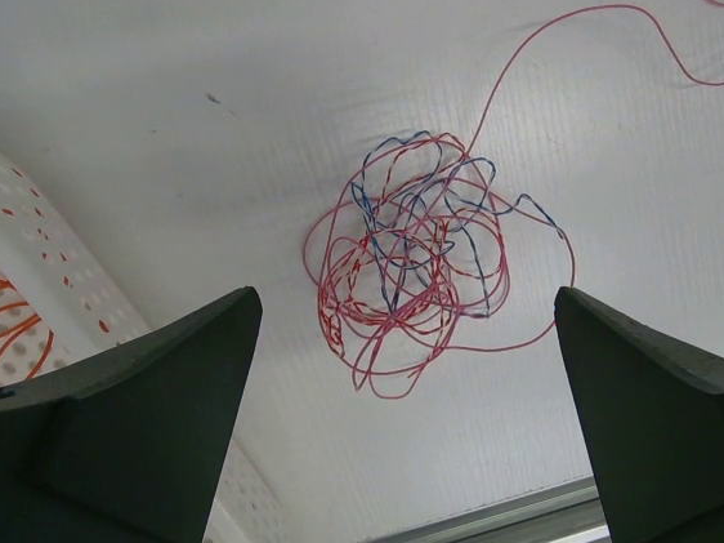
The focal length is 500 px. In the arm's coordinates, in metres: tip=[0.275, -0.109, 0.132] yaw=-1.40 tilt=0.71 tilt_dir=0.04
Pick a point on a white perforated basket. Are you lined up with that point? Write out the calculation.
White perforated basket: pixel (86, 314)
Where the gripper would land, going straight down: (369, 240)
Offset right in the picture: about -0.117 m
Offset up in the picture: about -0.017 m
Picture right, in the arm's axes = (cos(yaw), sin(yaw)) = (cos(-1.40), sin(-1.40)) = (0.170, -0.985)
Picture up, in the arm's axes = (-sin(yaw), cos(yaw)) = (0.985, 0.170)
Move = offset right * picture right + offset up * picture up = -0.117 * (0.170, -0.985) + (-0.017) * (0.985, 0.170) = (-0.037, 0.112) m
New position = tip + move = (0.275, -0.109) + (-0.037, 0.112) = (0.238, 0.003) m
Length of the move = sqrt((-0.037)^2 + 0.112^2) = 0.118 m
Lined up (within 0.02 m)? 0.118 >= 0.02, so no
